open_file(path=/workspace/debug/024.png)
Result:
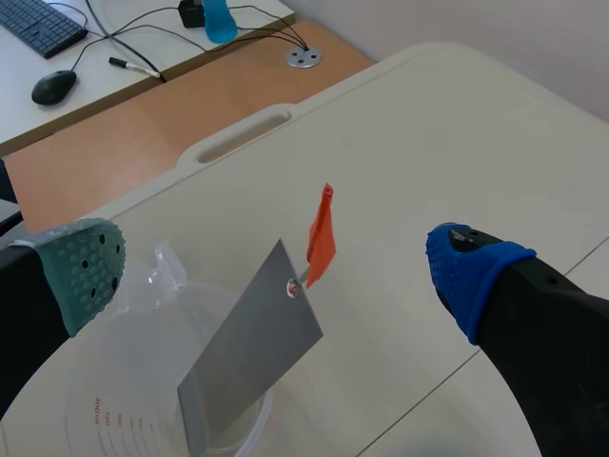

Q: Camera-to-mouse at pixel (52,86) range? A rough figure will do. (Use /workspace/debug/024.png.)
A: 716 millimetres
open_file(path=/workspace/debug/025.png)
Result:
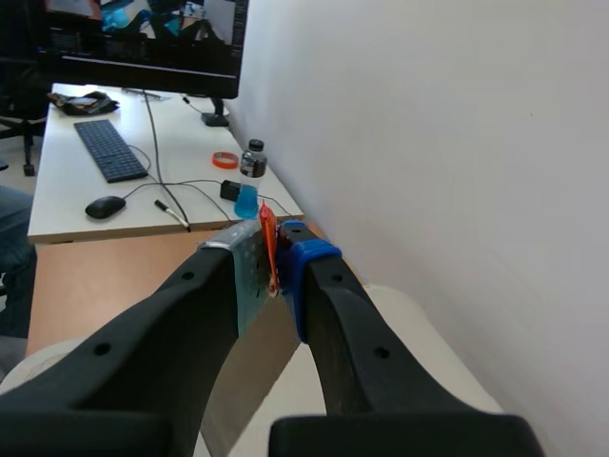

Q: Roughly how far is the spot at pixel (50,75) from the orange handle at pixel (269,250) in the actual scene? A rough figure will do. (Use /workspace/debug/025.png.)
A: 1297 millimetres
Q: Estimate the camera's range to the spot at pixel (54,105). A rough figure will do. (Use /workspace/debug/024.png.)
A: 718 millimetres
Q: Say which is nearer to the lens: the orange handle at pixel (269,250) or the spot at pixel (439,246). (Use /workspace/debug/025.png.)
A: The orange handle at pixel (269,250)
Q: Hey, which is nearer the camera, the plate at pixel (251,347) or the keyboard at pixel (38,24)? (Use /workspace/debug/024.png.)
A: The plate
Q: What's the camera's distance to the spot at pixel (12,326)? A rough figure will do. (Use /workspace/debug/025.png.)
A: 1204 millimetres
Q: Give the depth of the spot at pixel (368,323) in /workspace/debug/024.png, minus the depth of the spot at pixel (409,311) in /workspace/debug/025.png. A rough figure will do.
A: -329 millimetres
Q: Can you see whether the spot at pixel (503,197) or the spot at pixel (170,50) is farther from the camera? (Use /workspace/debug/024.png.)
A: The spot at pixel (170,50)
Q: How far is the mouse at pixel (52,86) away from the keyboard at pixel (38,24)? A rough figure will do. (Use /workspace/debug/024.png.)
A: 274 millimetres
